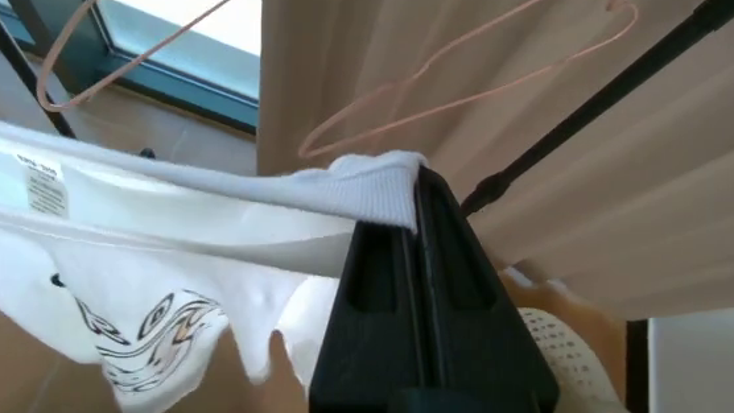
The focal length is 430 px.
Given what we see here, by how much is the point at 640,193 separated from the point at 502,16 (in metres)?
0.487

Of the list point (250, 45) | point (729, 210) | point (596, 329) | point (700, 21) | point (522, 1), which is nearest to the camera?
point (700, 21)

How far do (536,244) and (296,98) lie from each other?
71.3 centimetres

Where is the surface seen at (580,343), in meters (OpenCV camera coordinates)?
(0.563, 0.362, 1.125)

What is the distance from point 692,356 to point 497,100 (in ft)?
3.583

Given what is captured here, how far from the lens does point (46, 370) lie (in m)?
1.051

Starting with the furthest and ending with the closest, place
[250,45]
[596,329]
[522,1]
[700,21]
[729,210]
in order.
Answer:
[596,329], [250,45], [729,210], [522,1], [700,21]

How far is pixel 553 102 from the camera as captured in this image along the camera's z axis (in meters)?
0.739

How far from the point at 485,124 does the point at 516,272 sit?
82.9cm

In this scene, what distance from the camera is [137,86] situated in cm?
129.9

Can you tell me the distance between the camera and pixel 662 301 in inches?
52.10

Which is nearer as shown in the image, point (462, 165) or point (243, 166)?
point (462, 165)

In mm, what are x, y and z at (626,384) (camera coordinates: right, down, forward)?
(875, 600, 1434)

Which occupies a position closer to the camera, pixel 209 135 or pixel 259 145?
pixel 259 145

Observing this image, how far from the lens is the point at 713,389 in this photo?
3.809 ft

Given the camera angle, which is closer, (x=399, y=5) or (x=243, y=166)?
(x=399, y=5)

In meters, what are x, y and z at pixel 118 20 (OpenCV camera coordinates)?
(-0.696, -0.522, 1.198)

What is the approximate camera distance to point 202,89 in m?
1.342

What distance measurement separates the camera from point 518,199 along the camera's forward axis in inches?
39.39

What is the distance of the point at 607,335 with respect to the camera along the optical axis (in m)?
1.511

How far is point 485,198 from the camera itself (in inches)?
23.73

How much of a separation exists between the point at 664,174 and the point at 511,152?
0.905ft

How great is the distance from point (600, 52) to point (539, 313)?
0.754m
